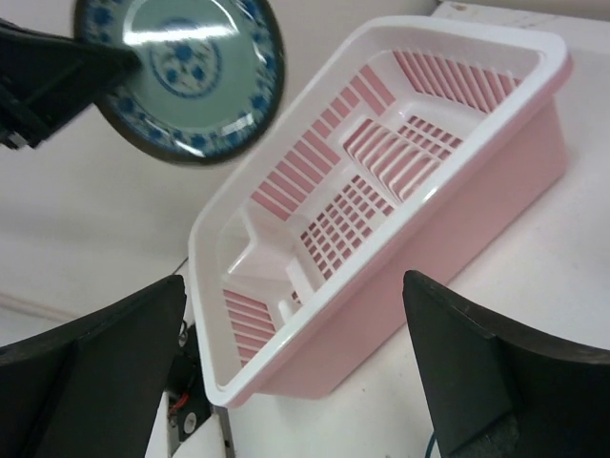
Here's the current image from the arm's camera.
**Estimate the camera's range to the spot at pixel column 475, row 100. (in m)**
~0.429 m

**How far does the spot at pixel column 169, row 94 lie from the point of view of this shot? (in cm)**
~28.4 cm

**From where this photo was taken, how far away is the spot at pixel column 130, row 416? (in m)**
~0.101 m

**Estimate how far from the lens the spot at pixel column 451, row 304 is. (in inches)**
~4.1 in

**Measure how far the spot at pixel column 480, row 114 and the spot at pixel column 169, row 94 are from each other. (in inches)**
~13.8 in

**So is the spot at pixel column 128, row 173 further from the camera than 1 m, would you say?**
Nope

